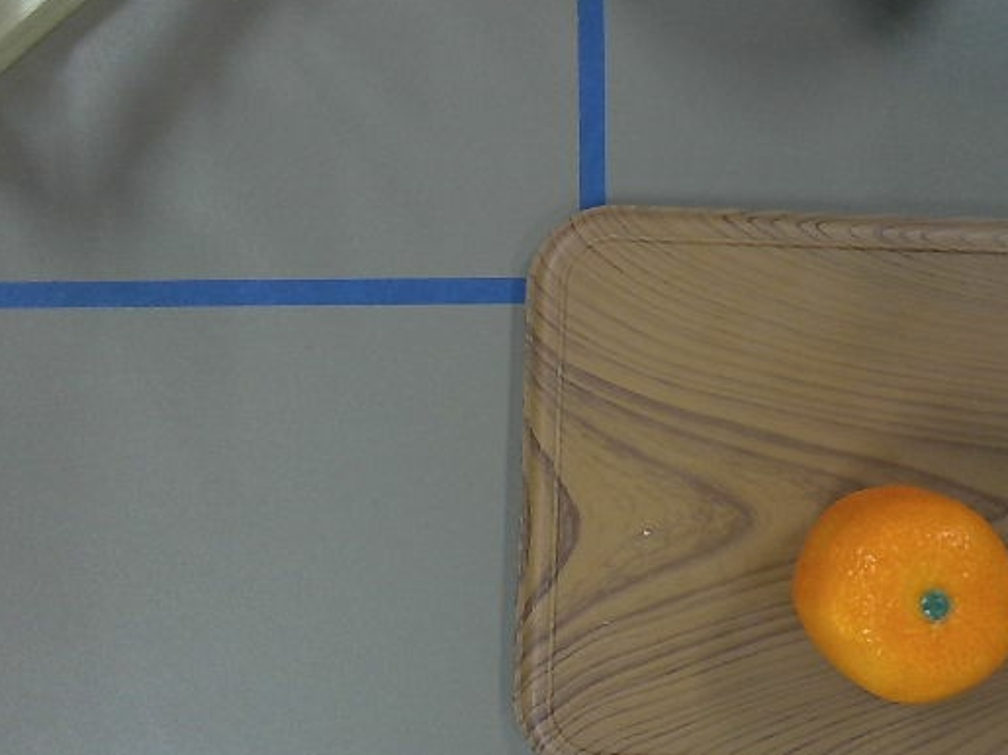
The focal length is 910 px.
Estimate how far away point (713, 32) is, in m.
0.345
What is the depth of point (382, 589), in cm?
34.6
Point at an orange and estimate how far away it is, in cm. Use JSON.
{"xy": [909, 593], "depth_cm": 28.9}
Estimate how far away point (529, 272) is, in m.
0.343
